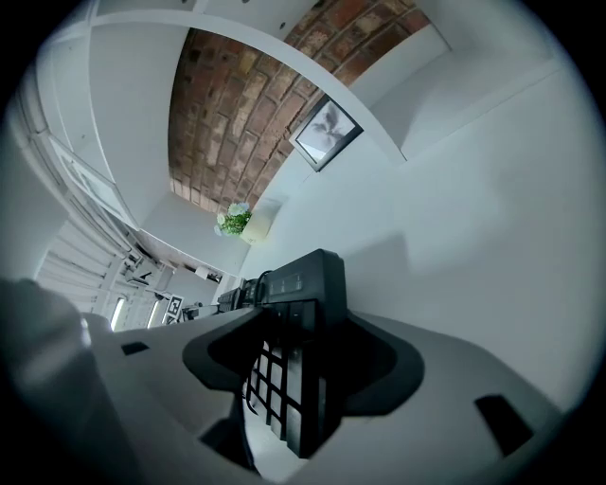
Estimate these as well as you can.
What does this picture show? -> A fisheye view from a gripper over a white surface, with a dark object by the gripper, a framed picture, a plant in a pale pot and a brick wall behind white shelving.
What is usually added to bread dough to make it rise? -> Yeast
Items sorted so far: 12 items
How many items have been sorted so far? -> 12 items have been sorted so far.
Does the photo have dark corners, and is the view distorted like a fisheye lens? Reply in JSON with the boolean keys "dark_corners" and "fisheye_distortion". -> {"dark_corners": true, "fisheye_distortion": true}
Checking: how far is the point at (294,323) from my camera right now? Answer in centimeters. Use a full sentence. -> The distance between the lens and the point at (294,323) is 9.2 centimeters.
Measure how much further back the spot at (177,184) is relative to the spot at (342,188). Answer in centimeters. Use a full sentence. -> Taking the spot at (342,188) as the reference, the spot at (177,184) is farther away by 36.3 centimeters.
